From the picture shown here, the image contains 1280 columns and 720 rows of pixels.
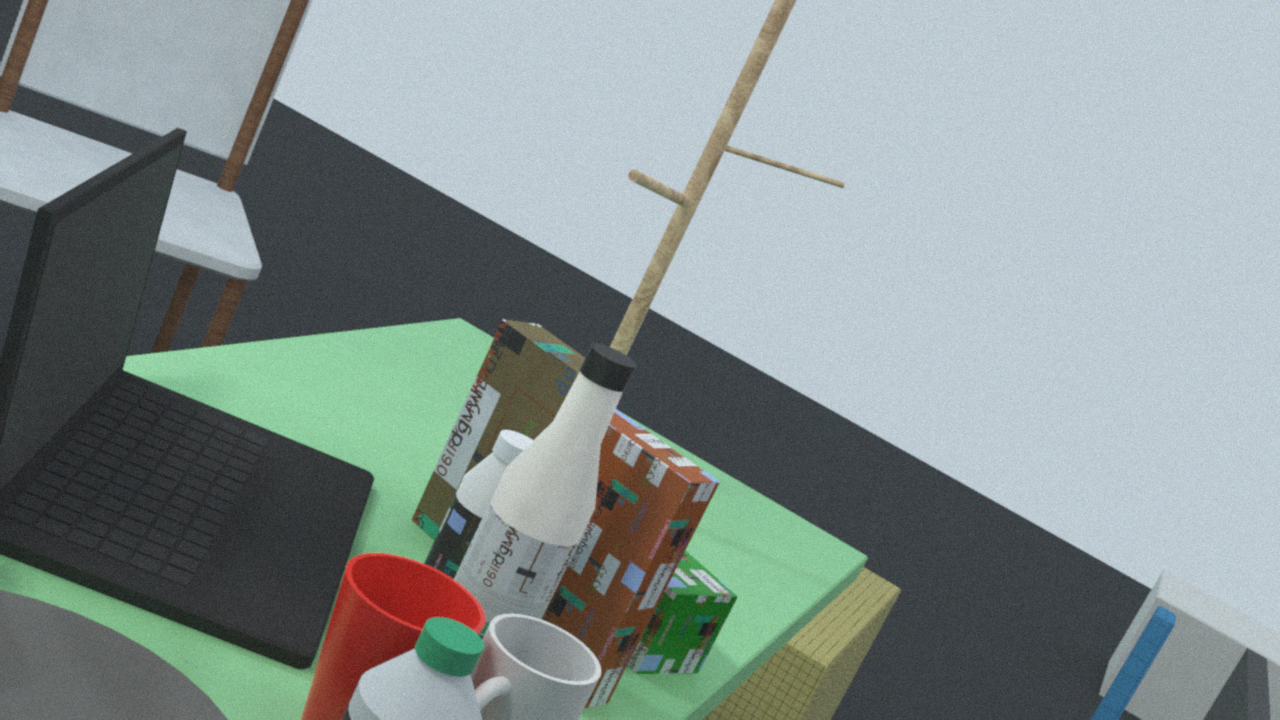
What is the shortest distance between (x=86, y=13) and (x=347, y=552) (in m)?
1.788

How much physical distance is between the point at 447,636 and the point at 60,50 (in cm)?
211.0

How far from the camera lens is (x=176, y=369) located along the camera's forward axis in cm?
125.8

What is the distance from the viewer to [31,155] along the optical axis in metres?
2.414

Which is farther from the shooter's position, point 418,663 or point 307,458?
point 307,458

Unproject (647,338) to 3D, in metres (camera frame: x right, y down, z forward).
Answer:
(0.025, -0.071, 5.197)

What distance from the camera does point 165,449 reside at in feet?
3.546

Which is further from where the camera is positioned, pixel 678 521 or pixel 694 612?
pixel 694 612

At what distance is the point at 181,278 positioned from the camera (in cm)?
276.7

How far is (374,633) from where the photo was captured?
0.809 metres

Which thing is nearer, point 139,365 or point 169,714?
point 169,714

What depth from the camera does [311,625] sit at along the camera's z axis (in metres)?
0.948

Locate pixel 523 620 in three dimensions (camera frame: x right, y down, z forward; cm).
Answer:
(-6.7, 15.0, 91.0)

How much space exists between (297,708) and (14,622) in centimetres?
16.0

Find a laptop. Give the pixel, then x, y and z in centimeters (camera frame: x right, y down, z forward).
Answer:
[152,451], at (-33.0, 6.2, 106.9)

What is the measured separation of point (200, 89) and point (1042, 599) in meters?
2.797

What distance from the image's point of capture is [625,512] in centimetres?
101.0

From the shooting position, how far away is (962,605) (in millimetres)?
4026
